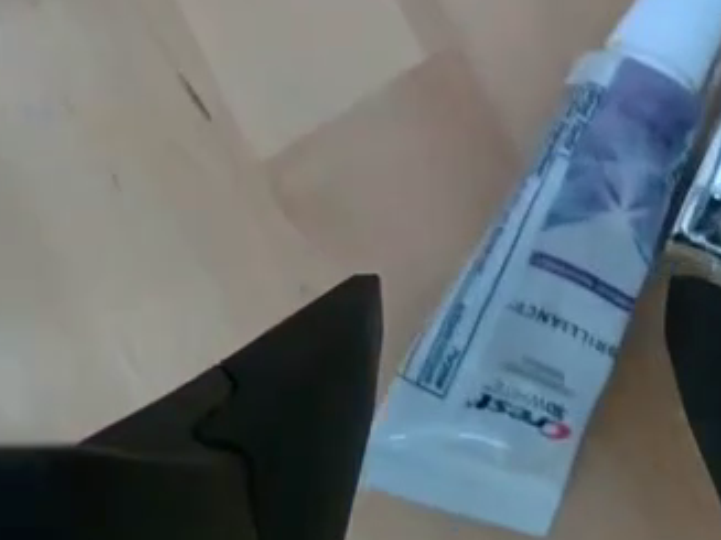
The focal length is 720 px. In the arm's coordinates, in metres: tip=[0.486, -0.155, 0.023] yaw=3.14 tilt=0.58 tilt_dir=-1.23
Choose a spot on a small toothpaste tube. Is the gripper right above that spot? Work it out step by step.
Small toothpaste tube: pixel (552, 311)
Going straight down, the gripper lands at: (534, 314)
Gap right in the image ≈ 0.003 m
Gap up in the image ≈ 0.001 m
Image right, in the arm's axes = (cos(yaw), sin(yaw)) = (cos(3.14), sin(3.14)) = (-1.000, 0.002)
Image up, in the arm's axes = (-sin(yaw), cos(yaw)) = (-0.002, -1.000)
Move = gap right × image right + gap up × image up = 0.003 × (-1.000, 0.002) + 0.001 × (-0.002, -1.000) = (-0.003, -0.001) m
Target = tip + move = (0.486, -0.155) + (-0.003, -0.001) = (0.483, -0.156) m
Length of the move = √((-0.003)² + (-0.001)²) = 0.003 m
Lined up (within 0.02 m)? 0.003 < 0.02, so yes
